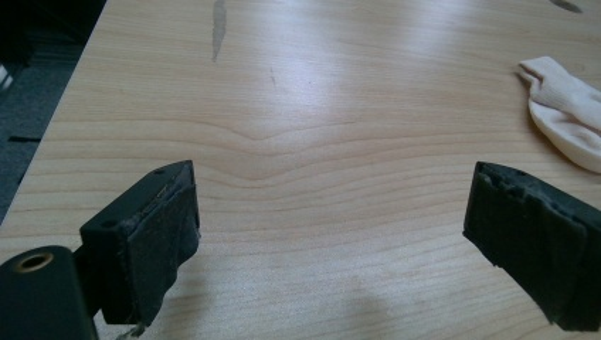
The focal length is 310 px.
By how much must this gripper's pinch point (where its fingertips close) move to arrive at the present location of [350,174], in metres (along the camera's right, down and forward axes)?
(0.015, -0.005, 0.037)

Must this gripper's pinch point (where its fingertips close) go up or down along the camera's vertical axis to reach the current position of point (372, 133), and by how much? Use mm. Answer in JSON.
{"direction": "up", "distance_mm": 28}

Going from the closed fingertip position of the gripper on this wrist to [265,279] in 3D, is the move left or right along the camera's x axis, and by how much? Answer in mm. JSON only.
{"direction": "left", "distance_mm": 22}

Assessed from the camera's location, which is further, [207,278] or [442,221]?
[442,221]

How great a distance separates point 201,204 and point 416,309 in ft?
0.303

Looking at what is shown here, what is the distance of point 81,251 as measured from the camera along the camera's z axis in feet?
0.200

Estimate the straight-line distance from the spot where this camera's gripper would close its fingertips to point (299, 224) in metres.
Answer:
0.023

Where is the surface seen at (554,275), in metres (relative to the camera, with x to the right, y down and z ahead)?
(0.056, 0.023, 0.067)

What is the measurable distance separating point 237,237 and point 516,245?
0.293ft

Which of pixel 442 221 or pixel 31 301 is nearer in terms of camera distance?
pixel 31 301

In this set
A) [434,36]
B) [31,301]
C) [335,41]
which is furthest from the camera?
[434,36]

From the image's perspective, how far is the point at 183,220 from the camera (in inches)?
3.34

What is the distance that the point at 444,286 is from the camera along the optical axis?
0.123 m

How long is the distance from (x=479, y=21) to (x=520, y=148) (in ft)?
0.654

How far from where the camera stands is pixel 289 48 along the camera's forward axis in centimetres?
21.3

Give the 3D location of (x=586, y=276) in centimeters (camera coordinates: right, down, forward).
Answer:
(5.7, 2.1, 6.1)

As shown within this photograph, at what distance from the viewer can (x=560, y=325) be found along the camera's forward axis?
0.066 metres

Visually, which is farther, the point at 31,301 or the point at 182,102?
the point at 182,102

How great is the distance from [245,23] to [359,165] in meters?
0.142

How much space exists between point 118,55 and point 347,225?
15.7cm

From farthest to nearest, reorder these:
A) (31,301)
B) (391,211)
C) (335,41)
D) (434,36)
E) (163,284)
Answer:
(434,36)
(335,41)
(391,211)
(163,284)
(31,301)

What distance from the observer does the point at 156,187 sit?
2.94 inches

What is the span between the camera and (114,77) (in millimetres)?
161

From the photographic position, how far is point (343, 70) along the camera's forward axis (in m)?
0.210

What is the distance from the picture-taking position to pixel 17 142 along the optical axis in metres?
0.760

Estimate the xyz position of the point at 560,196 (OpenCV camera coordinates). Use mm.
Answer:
(59, 6, 70)

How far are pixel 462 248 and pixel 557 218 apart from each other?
77mm
